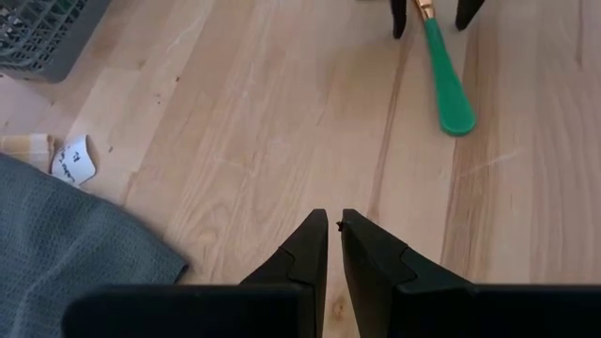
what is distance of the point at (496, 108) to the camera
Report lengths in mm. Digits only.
213
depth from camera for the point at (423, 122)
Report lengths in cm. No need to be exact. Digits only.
22
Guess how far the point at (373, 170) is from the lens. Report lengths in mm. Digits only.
215
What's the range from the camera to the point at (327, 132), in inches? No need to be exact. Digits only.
9
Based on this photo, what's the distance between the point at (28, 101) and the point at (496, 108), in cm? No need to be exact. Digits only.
43
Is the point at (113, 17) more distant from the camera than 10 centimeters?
Yes
